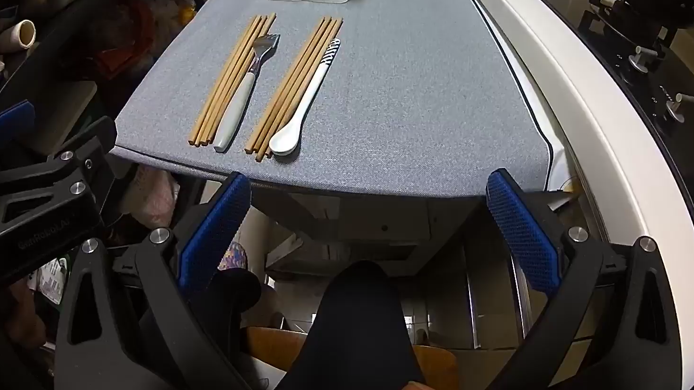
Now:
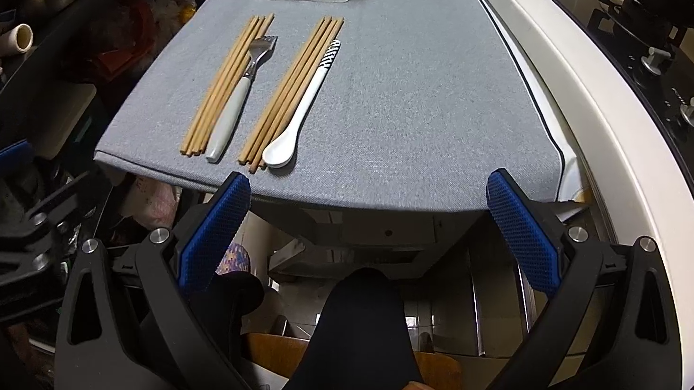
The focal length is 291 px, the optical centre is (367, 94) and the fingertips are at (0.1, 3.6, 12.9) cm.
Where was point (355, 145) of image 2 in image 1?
[355, 135]
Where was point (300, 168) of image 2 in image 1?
[304, 156]
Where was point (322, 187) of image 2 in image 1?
[324, 174]
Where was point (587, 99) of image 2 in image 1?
[576, 98]
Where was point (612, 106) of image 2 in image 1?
[600, 104]
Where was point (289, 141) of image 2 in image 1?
[293, 132]
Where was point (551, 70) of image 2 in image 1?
[542, 69]
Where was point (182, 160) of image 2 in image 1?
[190, 150]
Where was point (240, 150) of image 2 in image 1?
[246, 140]
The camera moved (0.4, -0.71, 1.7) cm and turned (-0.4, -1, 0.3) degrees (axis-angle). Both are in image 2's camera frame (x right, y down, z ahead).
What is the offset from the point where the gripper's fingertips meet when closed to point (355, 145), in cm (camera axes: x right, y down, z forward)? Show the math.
Match in image 1: (355, 135)
Lens distortion: small
With the camera's turn undone = (355, 135) rotated by (0.4, 1, -0.3) degrees = (360, 133)
Parallax in y = 133 − 145 = -12 px
Pixels from centre = 133 − 94 = 39 px
Depth = (focal length × move down − pixels from centre × move ahead) / parallax = (291 × (-0.71) − 39 × 1.7) / (-12) = (-206.61 − 66.3) / (-12) = -272.91 / (-12) = 22.7 cm
Right of the camera = (x − centre x) × depth / focal length = (355 − 367) × 22.7 / 291 = -0.9 cm
Down from the camera = (y − centre y) × depth / focal length = (145 − 94) × 22.7 / 291 = 4.0 cm
From the fingertips = (right, down, depth) − fingertips = (-0.9, 4.0, 22.7) − (0.1, 3.6, 12.9) = (-1.0, 0.4, 9.8) cm
Between the fingers? no
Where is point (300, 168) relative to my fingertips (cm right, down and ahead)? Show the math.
Match in image 1: (304, 156)
Lens distortion: too large to triangulate
Estimated depth ≈ 21.5 cm
Right of the camera ≈ -5.1 cm
Down from the camera ≈ 5.7 cm
From the fingertips = (right, down, depth) − fingertips = (-5.1, 5.7, 21.5) − (0.1, 3.6, 12.9) = (-5.2, 2.1, 8.6) cm
Between the fingers? no
